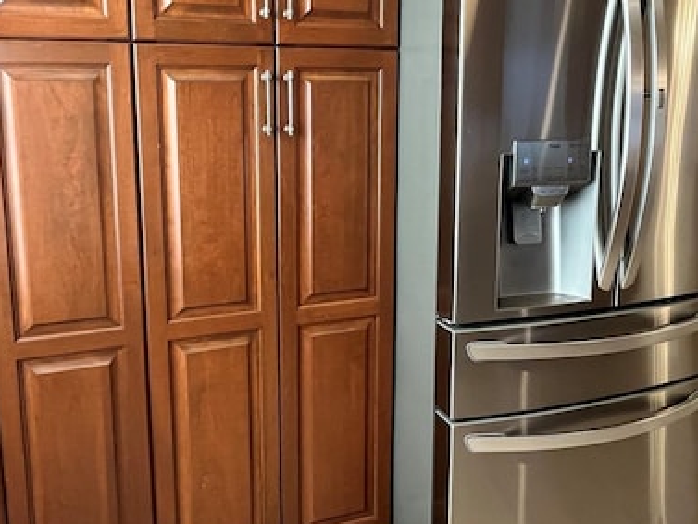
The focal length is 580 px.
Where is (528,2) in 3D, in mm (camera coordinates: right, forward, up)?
(404, 1283, 589)

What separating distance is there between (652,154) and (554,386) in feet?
2.04

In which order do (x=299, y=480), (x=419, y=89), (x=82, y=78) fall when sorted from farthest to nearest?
(x=299, y=480) > (x=419, y=89) > (x=82, y=78)

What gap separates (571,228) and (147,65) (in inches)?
44.1

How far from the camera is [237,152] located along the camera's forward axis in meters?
1.39

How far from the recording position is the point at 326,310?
1.59 metres

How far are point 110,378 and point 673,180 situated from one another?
58.7 inches

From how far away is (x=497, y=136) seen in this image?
1347mm

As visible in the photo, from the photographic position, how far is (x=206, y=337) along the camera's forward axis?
149 centimetres

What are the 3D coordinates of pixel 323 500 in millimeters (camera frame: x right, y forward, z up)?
(-83, 1753, -676)

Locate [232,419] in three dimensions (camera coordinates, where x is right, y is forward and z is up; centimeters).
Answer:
(-32, 157, -41)

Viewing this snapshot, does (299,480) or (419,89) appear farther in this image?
(299,480)

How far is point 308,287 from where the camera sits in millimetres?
1561

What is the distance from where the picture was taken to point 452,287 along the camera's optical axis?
4.67 feet

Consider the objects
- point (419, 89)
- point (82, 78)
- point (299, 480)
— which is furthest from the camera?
point (299, 480)

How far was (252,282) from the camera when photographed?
150 cm

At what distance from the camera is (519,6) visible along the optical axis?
128cm

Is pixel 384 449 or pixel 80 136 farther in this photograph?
pixel 384 449

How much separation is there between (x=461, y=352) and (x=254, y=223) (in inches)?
23.6

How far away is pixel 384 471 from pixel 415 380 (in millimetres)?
348

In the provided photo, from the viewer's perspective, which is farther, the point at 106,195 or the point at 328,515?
the point at 328,515

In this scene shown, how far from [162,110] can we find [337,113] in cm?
45

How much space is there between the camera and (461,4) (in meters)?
1.26
